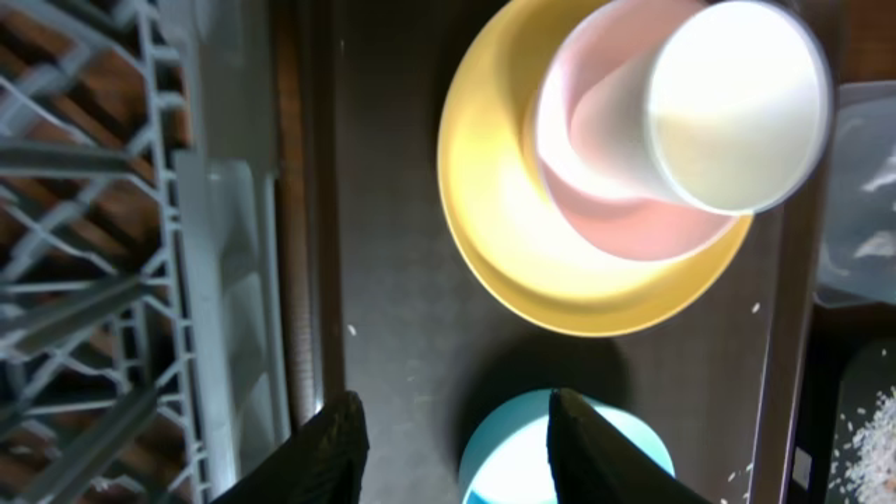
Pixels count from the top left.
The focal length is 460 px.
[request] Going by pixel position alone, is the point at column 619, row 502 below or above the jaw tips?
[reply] Below
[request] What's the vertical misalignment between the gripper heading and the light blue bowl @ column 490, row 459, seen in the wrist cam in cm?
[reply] 11.6 cm down
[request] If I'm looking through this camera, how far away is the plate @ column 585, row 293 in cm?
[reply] About 25.6 cm
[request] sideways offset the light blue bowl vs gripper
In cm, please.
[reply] 2.0 cm to the right
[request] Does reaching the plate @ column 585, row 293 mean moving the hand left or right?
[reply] Right
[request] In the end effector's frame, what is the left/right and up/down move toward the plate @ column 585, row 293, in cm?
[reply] 7.6 cm to the right, 6.1 cm down
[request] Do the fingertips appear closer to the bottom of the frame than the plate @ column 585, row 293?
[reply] Yes
